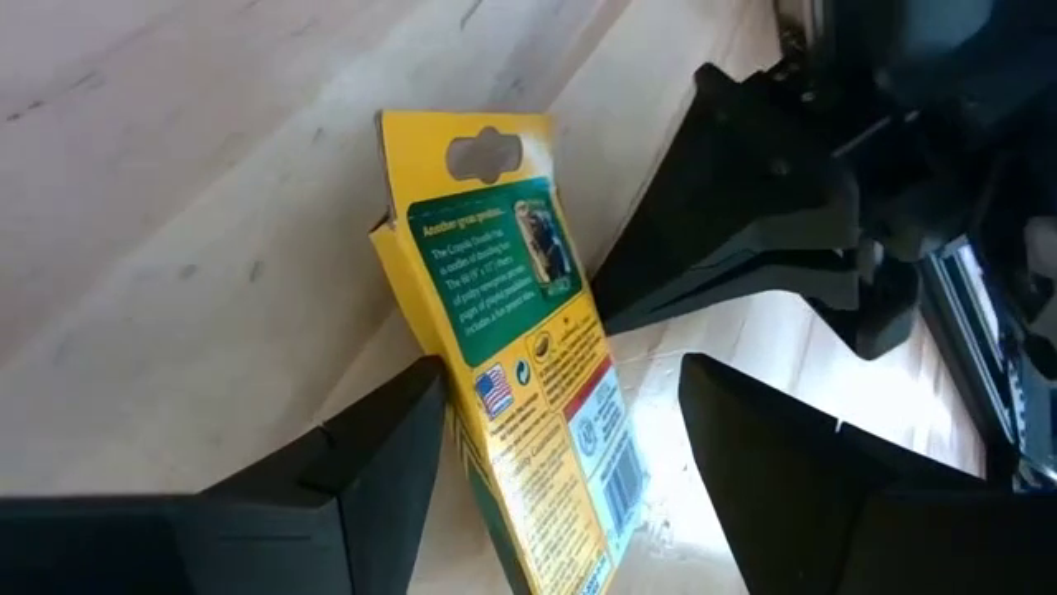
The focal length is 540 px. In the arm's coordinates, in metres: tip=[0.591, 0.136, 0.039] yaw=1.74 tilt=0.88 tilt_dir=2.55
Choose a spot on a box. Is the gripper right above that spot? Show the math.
Box: pixel (497, 333)
Spot straight below the gripper: (529, 392)
Offset right in the image ≈ -0.010 m
Offset up in the image ≈ 0.013 m
Image right, in the arm's axes = (cos(yaw), sin(yaw)) = (cos(1.74), sin(1.74)) = (-0.168, 0.986)
Image up, in the arm's axes = (-sin(yaw), cos(yaw)) = (-0.986, -0.168)
Move = offset right · image right + offset up · image up = -0.010 · (-0.168, 0.986) + 0.013 · (-0.986, -0.168) = (-0.011, -0.012) m
Goal = tip + move = (0.591, 0.136) + (-0.011, -0.012) = (0.580, 0.124) m
Distance to move = √((-0.011)² + (-0.012)²) = 0.016 m
Lined up (within 0.02 m)? 0.016 < 0.02, so yes
